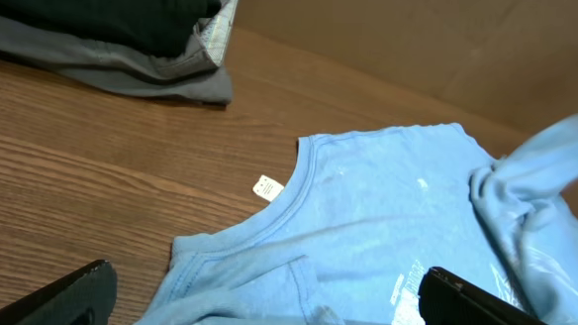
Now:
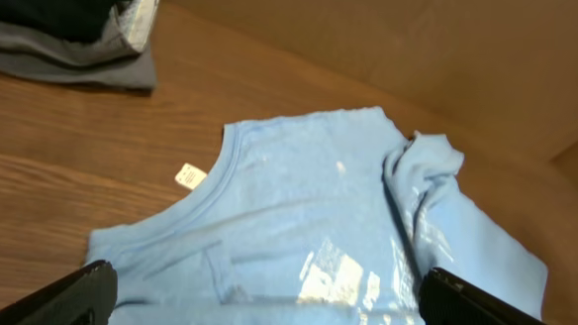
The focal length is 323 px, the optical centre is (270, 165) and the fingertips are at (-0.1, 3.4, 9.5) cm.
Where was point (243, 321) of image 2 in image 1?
out of view
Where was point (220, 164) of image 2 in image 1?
[296, 177]
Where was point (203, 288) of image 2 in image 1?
[289, 306]
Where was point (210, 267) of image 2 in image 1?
[295, 282]
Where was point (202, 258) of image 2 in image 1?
[287, 272]
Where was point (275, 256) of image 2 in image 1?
[362, 275]
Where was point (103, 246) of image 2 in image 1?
[186, 253]
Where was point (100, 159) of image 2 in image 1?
[181, 167]
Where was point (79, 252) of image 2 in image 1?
[162, 258]
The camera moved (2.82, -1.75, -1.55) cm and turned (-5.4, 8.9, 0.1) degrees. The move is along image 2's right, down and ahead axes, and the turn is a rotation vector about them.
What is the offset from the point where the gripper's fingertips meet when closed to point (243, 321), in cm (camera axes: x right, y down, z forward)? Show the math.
In image 1: out of view, so can't triangulate
Depth ≈ 24.0 cm
Right of the camera = (x − centre x) × depth ÷ focal length = (243 − 270) × 24.0 ÷ 323 = -2.0 cm
Down from the camera = (y − centre y) × depth ÷ focal length = (321 − 165) × 24.0 ÷ 323 = 11.6 cm
From the fingertips = (right, down, depth) − fingertips = (-2.0, 11.6, 24.0) − (-0.1, 3.4, 9.5) = (-1.9, 8.2, 14.5) cm
Would closing now pinch that exact spot? no
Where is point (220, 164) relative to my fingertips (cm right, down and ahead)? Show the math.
In image 1: (296, 177)
Lens distortion: small
Corrected for the turn = (296, 177) rotated by (5.4, -8.9, -0.1) degrees = (246, 146)
Disparity in x = 246 − 220 = 26 px
Pixels from centre = 246 − 270 = -24 px
Depth = (focal length × move right − pixels from centre × move ahead) ÷ disparity = (323 × 2.82 − (-24) × (-1.55)) ÷ 26 = (910.86 − 37.2) ÷ 26 = 873.66 ÷ 26 = 33.6 cm
Right of the camera = (x − centre x) × depth ÷ focal length = (220 − 270) × 33.6 ÷ 323 = -5.2 cm
Down from the camera = (y − centre y) × depth ÷ focal length = (164 − 165) × 33.6 ÷ 323 = -0.1 cm
From the fingertips = (right, down, depth) − fingertips = (-5.2, -0.1, 33.6) − (-0.1, 3.4, 9.5) = (-5.1, -3.5, 24.1) cm
Would closing now pinch that exact spot? no
